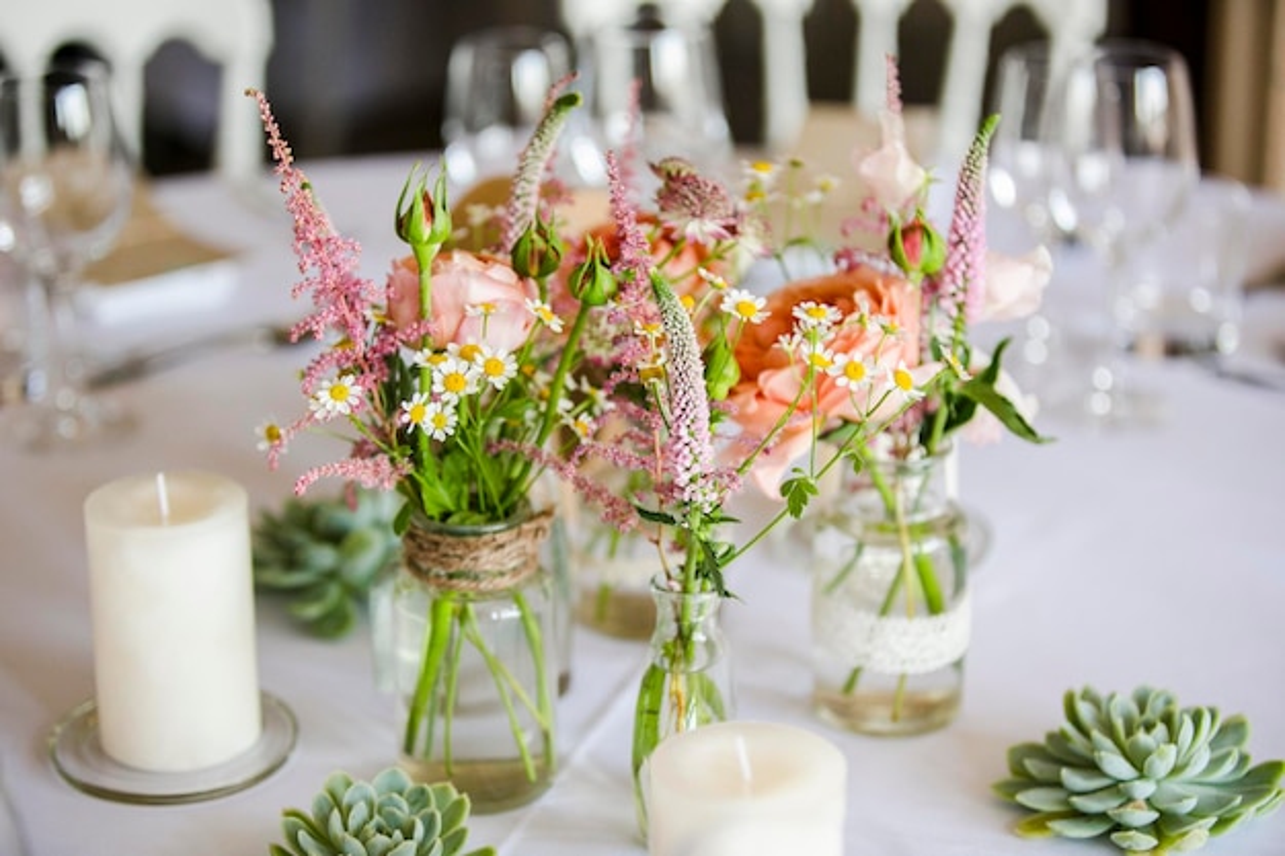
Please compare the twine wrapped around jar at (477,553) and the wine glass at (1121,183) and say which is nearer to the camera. twine wrapped around jar
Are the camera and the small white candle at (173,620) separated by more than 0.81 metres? yes
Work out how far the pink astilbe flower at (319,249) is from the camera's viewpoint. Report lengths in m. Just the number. 1.016
